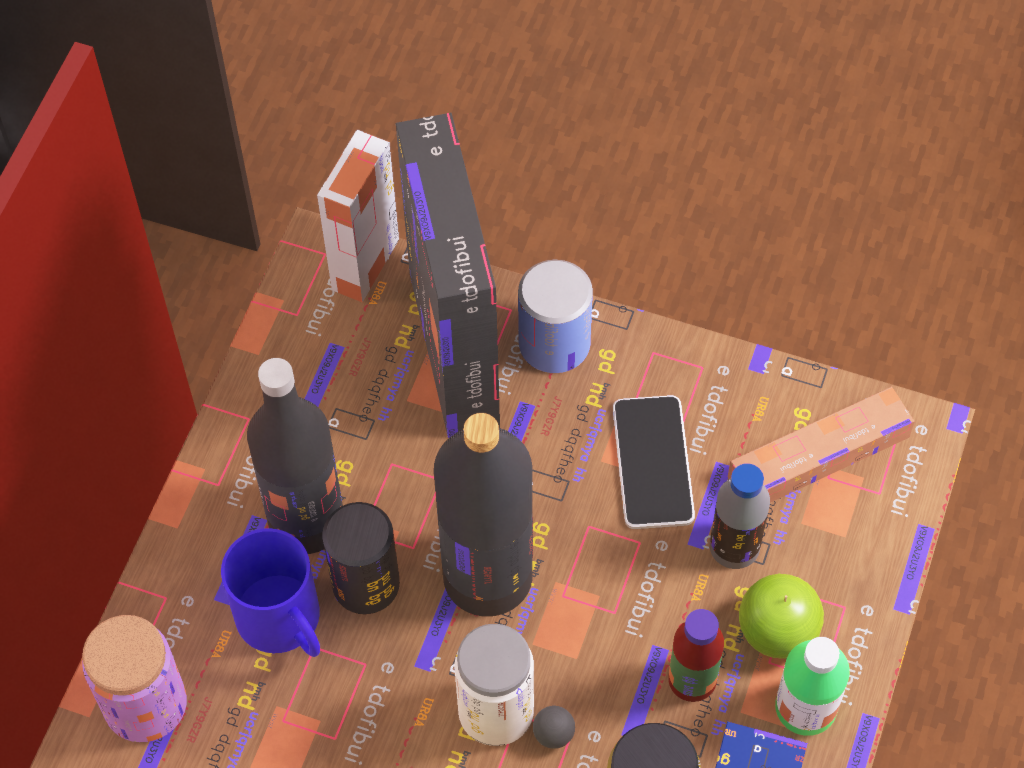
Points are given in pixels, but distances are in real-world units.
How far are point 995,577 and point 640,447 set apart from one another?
1107mm

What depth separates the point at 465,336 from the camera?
82.22 inches

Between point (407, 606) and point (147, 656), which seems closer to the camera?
point (147, 656)

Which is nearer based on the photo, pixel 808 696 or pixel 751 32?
pixel 808 696

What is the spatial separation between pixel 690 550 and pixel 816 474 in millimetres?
148

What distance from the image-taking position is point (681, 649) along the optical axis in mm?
2040

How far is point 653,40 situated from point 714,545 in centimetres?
162.9

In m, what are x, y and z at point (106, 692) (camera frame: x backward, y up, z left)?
(-2.004, -0.277, 0.364)

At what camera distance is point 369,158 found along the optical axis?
86.81 inches

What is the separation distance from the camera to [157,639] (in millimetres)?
2015

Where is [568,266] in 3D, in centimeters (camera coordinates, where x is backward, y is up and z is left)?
(-222.8, 11.7, -5.6)

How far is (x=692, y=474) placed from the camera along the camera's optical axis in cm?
223.9

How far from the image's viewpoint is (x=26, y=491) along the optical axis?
247.0cm

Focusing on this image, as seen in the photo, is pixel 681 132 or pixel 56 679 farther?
pixel 681 132

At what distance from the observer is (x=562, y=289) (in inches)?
87.21

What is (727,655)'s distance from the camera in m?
2.15

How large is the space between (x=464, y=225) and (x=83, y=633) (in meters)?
1.01
